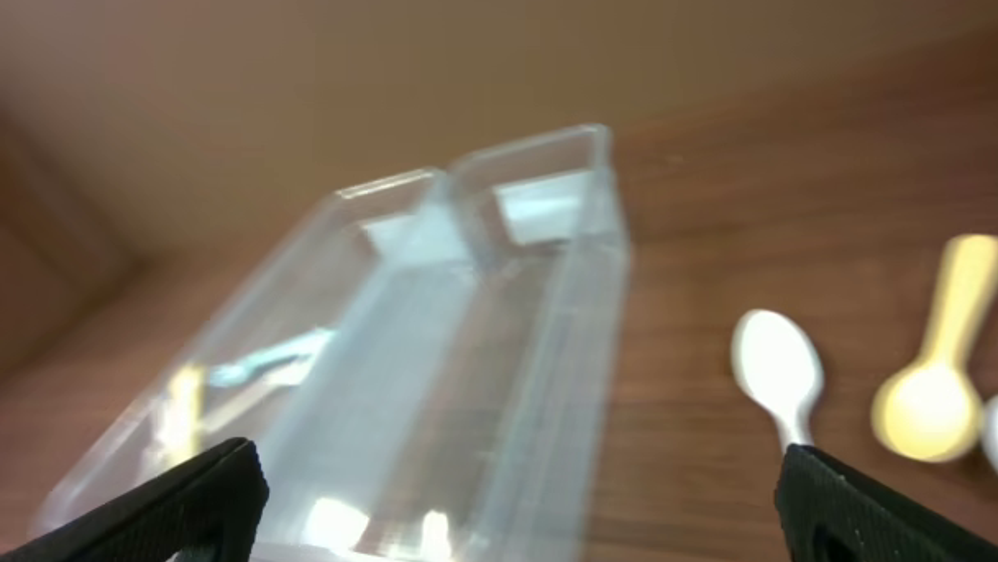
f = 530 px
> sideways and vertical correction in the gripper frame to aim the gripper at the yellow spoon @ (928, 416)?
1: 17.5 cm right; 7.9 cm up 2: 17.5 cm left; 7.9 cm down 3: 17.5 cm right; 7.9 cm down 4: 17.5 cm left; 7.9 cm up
3
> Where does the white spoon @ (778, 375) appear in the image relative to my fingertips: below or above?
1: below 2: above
2
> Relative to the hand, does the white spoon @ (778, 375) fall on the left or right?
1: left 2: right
2
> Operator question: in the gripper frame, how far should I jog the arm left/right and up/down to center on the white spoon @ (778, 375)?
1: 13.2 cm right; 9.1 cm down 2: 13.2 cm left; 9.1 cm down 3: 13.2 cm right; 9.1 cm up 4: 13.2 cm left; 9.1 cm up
1
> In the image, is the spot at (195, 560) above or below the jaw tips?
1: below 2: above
1
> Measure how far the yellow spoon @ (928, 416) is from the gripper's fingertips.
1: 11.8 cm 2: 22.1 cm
2
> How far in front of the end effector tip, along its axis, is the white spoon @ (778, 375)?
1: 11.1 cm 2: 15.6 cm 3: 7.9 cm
2
